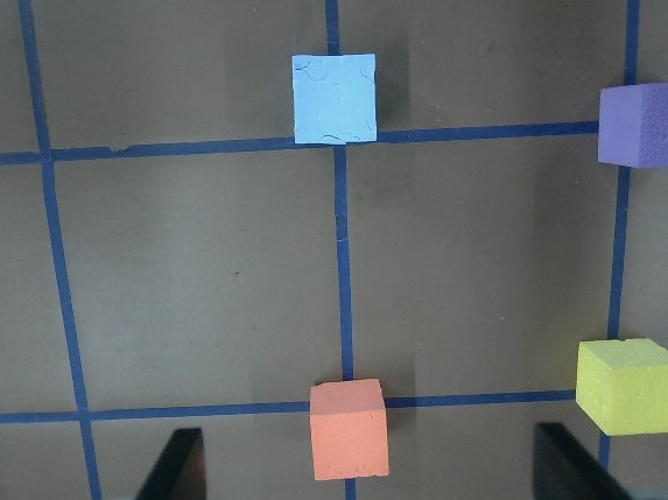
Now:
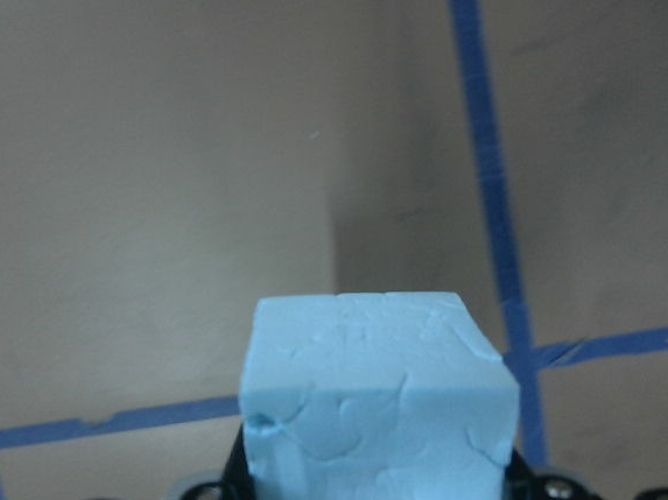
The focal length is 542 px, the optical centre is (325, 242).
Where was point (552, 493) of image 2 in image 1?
on the gripper
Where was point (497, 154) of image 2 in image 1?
[333, 31]
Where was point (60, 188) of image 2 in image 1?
[121, 18]
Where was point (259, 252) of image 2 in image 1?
[216, 65]
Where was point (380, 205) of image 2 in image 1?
[278, 49]
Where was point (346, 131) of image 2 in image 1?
[266, 10]
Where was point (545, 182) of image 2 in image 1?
[354, 48]
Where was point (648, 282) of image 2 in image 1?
[399, 105]
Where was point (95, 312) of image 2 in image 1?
[127, 87]
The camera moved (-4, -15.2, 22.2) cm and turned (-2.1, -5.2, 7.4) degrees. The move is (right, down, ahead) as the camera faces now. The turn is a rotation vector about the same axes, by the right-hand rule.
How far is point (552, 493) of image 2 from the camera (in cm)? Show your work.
Same point in image 1: it moves with the camera, so can't triangulate
Estimated depth: about 10.5 cm
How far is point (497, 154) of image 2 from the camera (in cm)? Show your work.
Same point in image 1: (333, 31)
Lens distortion: small
With the camera's turn undone = (333, 31) rotated by (2.1, 5.2, -7.4) degrees = (354, 5)
Parallax in y = 5 - 154 = -149 px
Pixels from centre = 5 - 242 = -237 px
Depth = (focal length * move down - pixels from centre * move ahead) / parallax = (542 * (-15.2) - (-237) * 22.2) / (-149) = (-8238.4 - (-5261.4)) / (-149) = -2977 / (-149) = 20.0 cm
